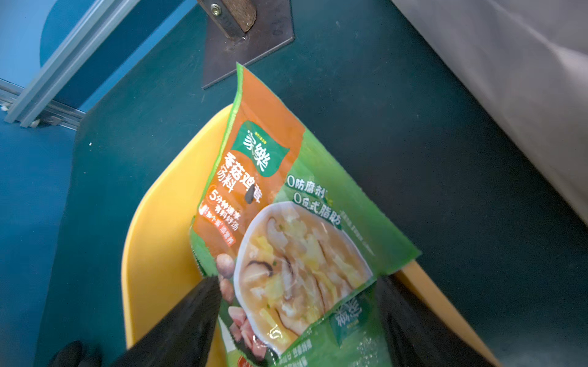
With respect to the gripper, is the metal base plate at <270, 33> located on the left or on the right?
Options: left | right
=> left
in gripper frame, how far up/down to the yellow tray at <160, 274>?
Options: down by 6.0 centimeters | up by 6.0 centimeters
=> down by 6.0 centimeters
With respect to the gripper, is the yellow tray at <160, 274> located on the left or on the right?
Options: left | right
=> left
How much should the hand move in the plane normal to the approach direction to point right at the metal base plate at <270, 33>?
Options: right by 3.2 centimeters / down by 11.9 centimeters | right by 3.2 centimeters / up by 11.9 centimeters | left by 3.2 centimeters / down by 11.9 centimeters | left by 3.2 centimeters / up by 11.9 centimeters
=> left by 3.2 centimeters / up by 11.9 centimeters
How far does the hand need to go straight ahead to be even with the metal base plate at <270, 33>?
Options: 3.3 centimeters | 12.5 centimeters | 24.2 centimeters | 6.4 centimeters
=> 24.2 centimeters
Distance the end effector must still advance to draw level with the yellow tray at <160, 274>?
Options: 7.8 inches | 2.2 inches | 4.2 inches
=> 2.2 inches
